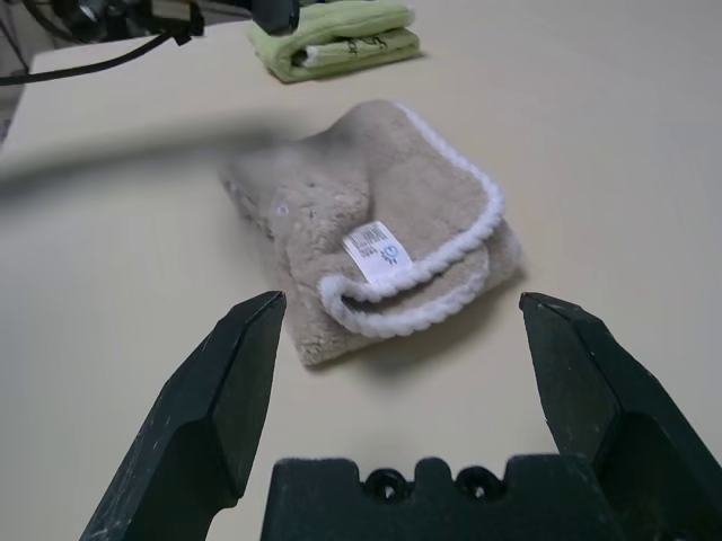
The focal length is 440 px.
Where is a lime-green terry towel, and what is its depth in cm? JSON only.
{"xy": [354, 34], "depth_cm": 46.8}
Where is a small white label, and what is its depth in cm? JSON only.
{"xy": [375, 248], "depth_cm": 22.3}
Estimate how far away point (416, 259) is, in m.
0.222
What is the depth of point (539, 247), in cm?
27.0
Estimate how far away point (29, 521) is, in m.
0.166
